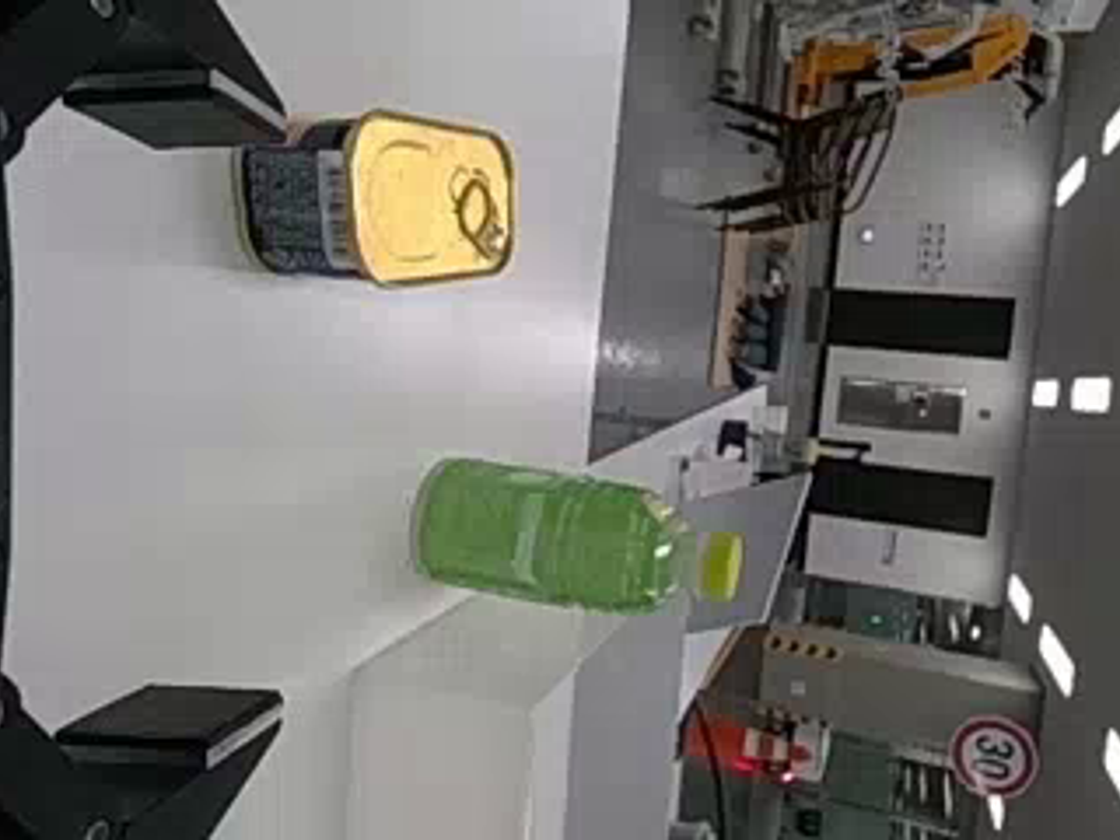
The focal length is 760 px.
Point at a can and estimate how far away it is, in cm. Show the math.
Position in the image: (376, 201)
Edge pixels: (376, 113), (376, 281)
Span in the image = 281 - 113 = 168 px
Real span ≈ 5.2 cm
Distance from the camera = focal length · real span / span in the image = 760 · 5.2 / 168 = 23.5 cm
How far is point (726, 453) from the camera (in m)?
1.373
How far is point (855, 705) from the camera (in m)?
7.157
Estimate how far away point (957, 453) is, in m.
8.012
